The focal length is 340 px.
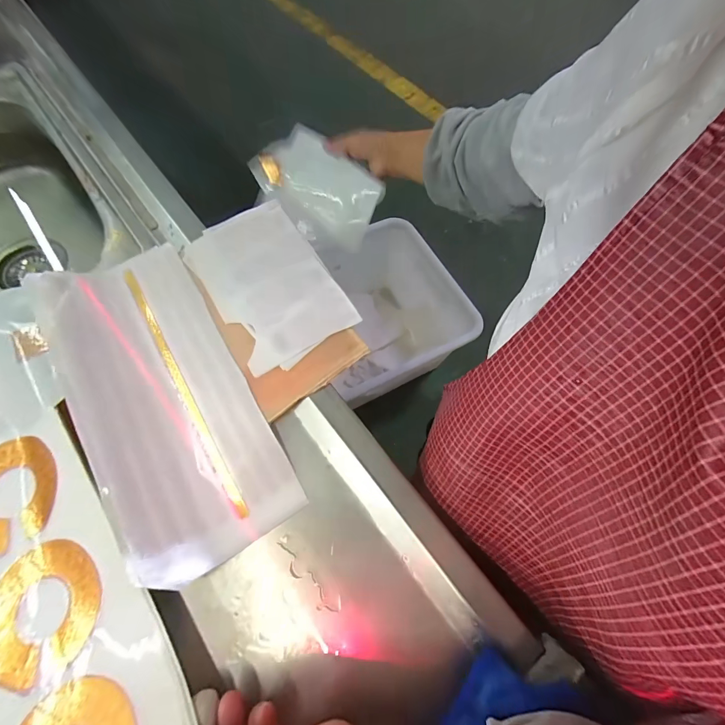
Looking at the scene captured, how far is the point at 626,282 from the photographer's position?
0.552 ft

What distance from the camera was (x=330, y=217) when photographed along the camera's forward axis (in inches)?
26.13

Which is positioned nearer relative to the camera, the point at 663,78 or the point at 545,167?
the point at 663,78

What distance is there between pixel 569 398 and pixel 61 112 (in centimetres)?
72.0

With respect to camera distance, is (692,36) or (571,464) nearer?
(692,36)

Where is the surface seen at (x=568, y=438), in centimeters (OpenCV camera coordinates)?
(12.7, 4.7, 20.9)

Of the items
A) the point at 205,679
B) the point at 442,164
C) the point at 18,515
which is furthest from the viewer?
the point at 442,164

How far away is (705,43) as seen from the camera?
0.440 ft

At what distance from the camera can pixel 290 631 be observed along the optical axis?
0.860ft

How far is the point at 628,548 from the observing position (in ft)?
0.586

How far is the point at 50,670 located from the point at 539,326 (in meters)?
0.403

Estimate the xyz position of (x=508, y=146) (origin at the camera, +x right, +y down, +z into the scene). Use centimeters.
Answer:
(14.0, -20.7, 32.0)

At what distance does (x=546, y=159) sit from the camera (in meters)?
0.241

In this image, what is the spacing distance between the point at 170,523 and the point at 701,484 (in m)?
0.323

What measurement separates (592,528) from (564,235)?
0.176 metres

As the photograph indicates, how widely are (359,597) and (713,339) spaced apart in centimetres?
27.9

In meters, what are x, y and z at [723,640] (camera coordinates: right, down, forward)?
(0.147, 0.112, 0.137)

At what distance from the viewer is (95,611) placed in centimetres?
25.3

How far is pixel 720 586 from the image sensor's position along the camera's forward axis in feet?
0.434

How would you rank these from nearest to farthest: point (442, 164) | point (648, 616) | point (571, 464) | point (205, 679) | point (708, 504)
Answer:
point (708, 504), point (648, 616), point (571, 464), point (205, 679), point (442, 164)

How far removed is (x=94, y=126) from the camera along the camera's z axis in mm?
475

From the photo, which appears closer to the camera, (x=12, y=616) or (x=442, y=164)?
(x=12, y=616)
